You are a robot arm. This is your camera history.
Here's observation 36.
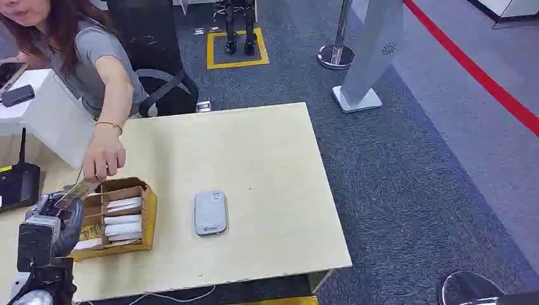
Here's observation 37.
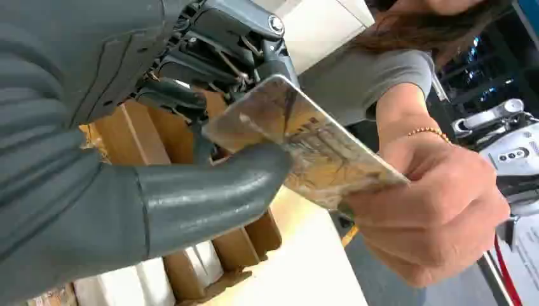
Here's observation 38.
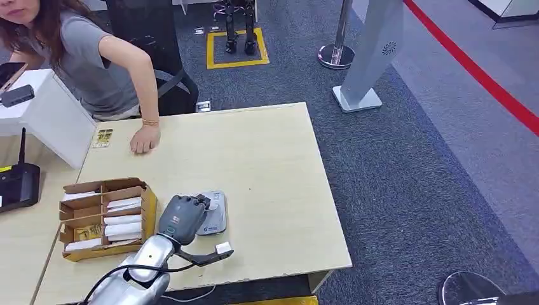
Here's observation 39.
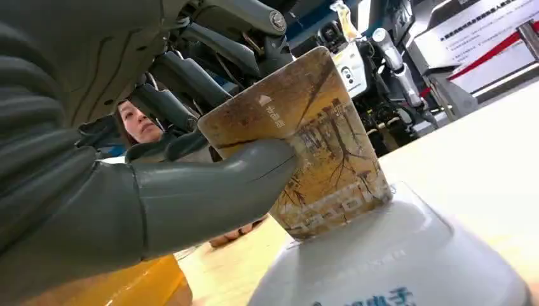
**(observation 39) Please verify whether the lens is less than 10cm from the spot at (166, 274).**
No.

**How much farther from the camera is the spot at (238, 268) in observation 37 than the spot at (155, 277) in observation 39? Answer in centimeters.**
3.7cm.

